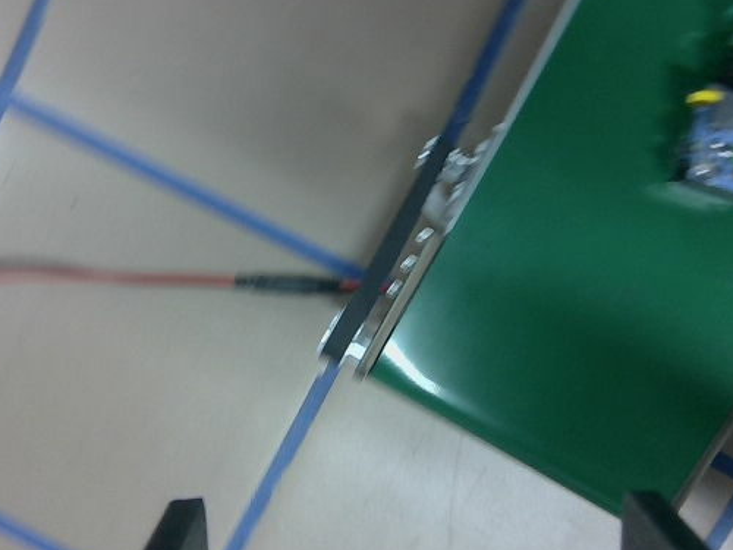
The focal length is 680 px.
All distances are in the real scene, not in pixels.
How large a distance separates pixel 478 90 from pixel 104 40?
22.4cm

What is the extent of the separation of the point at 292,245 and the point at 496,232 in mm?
134

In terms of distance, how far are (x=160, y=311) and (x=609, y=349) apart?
0.258m

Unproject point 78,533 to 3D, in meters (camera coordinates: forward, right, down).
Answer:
(0.431, -0.183, 0.164)

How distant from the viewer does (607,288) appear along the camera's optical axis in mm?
322

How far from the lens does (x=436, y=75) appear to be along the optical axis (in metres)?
0.390

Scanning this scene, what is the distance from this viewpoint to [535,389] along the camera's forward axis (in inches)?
12.92

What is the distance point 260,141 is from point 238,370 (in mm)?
139

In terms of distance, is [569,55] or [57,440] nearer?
[569,55]

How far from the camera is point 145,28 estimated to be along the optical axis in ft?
1.306

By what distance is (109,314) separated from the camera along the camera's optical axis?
0.416m

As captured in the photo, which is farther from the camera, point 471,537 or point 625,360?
point 471,537

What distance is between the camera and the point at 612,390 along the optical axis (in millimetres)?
325

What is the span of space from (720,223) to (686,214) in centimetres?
1.6

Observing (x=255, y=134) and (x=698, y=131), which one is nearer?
(x=698, y=131)

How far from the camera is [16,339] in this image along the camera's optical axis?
42.1 cm

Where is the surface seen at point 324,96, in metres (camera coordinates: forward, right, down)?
(0.396, -0.025, -0.105)

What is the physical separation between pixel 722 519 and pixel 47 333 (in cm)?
42.2

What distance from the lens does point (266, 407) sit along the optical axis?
415 mm

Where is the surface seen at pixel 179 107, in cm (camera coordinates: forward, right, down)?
(40.1, -11.2, -10.0)

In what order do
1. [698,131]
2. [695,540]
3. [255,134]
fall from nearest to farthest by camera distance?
[695,540] → [698,131] → [255,134]

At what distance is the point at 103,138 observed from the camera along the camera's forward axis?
40.6cm

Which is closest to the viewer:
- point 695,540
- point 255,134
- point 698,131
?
point 695,540
